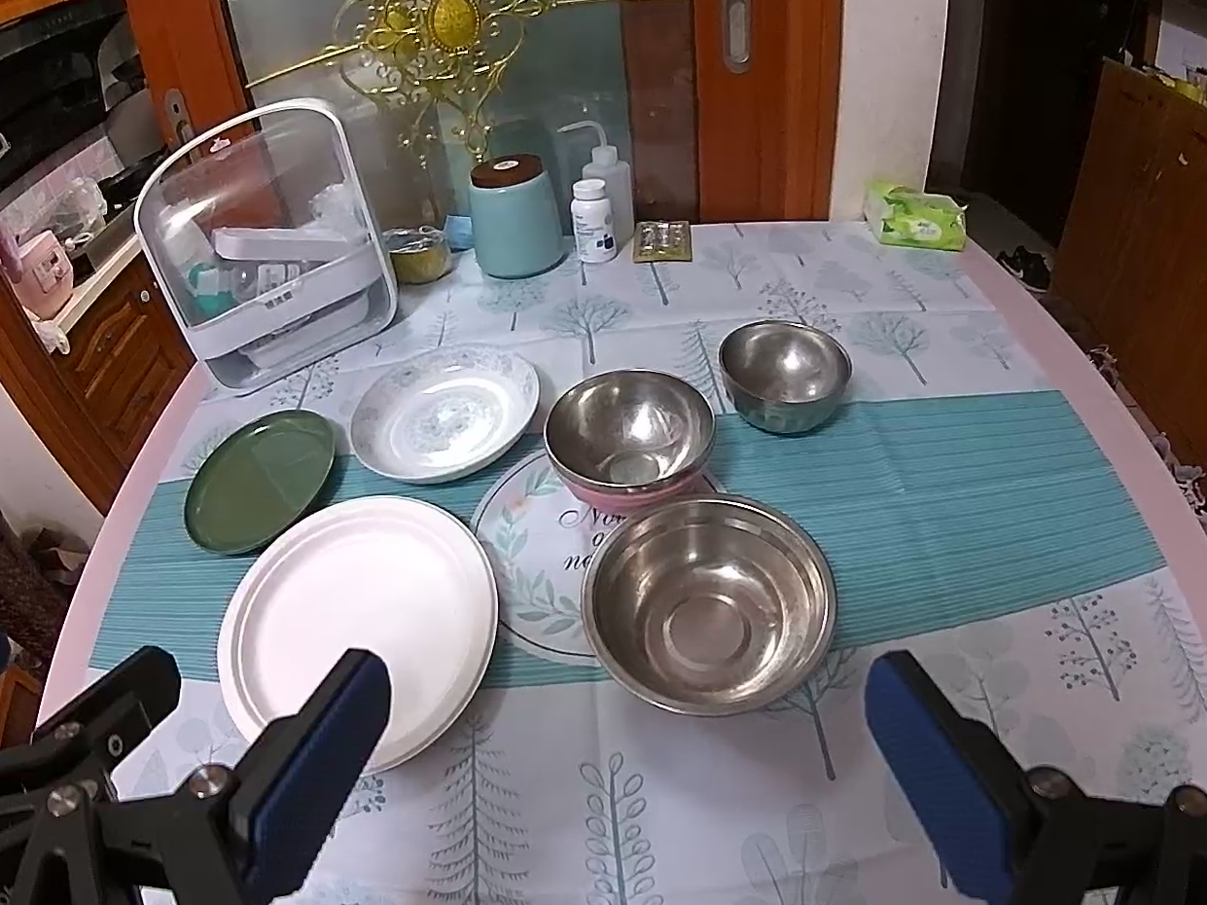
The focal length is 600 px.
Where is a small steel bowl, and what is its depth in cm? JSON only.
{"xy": [709, 602], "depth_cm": 38.7}
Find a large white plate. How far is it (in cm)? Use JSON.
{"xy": [390, 576], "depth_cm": 41.5}
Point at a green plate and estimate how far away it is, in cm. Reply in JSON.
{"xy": [266, 475], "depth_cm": 49.2}
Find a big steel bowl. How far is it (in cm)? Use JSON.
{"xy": [627, 440], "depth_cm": 44.3}
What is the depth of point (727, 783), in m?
0.31
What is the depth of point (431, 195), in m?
0.74
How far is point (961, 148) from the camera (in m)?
2.46
